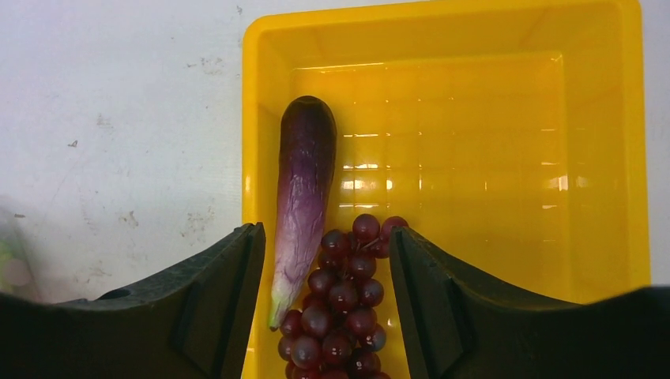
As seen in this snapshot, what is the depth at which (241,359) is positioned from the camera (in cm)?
11.4

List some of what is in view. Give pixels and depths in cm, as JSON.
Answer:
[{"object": "yellow tray", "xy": [474, 174], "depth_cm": 26.6}, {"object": "long purple eggplant", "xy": [304, 181], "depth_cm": 23.9}]

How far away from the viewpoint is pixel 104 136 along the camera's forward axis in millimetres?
324

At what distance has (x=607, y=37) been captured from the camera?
210 mm

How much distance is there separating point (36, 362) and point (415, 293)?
3.61 inches

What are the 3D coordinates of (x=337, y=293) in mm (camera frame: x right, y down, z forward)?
(4, 72, 236)

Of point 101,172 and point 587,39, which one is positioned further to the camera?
point 101,172

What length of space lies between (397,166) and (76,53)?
329 mm

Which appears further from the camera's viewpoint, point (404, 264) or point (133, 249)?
point (133, 249)

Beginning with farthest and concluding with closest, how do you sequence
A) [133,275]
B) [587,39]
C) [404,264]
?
[133,275]
[587,39]
[404,264]

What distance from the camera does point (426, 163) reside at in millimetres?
272

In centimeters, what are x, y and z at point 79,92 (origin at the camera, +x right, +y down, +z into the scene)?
(-24.6, -9.4, 33.0)

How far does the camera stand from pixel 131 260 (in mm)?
315

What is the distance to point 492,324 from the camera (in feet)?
0.185

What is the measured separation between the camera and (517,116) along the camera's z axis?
0.860 ft

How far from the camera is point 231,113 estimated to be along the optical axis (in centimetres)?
30.4

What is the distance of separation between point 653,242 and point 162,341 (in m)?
0.322

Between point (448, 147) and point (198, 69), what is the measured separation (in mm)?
230
